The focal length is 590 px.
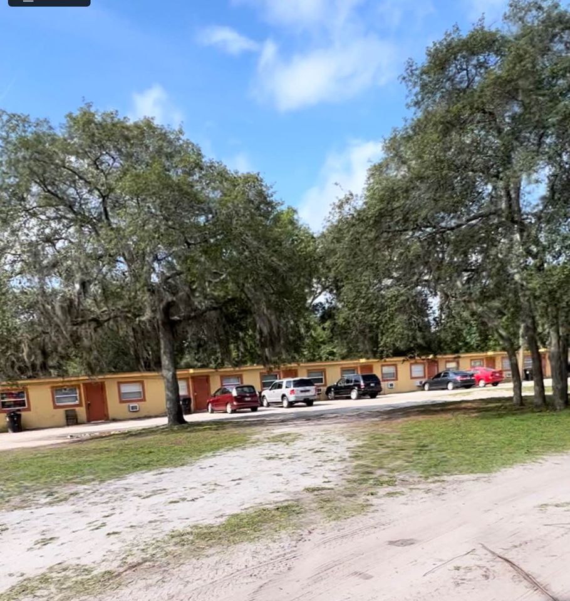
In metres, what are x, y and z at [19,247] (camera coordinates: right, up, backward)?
(-7.91, 1.58, -17.67)

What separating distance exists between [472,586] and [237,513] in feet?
10.6

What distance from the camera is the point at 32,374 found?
20.8 metres

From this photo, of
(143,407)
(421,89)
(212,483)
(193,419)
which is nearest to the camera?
(212,483)

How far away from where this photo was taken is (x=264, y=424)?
20578 millimetres

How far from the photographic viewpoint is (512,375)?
2020cm

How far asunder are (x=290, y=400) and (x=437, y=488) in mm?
25275

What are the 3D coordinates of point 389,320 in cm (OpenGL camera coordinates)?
(330, -64, -1880)

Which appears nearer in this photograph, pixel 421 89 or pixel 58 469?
pixel 58 469

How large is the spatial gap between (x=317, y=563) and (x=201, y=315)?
644 inches

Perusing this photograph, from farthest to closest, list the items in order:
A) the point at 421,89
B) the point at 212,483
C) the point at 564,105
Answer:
1. the point at 421,89
2. the point at 564,105
3. the point at 212,483

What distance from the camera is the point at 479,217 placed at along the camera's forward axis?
15.6 m

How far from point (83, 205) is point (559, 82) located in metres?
13.8

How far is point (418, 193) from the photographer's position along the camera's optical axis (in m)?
15.4

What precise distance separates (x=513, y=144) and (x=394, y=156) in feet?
12.1

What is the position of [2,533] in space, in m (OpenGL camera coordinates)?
(-3.21, -2.64, -6.74)

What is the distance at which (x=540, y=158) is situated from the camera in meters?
13.5

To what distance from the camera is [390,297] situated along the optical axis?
17.6 meters

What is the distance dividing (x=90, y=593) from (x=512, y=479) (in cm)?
566

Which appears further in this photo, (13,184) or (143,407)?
(143,407)

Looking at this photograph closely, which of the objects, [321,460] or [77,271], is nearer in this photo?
[321,460]

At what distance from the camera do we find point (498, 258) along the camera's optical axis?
14820 millimetres

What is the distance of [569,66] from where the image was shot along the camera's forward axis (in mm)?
13766
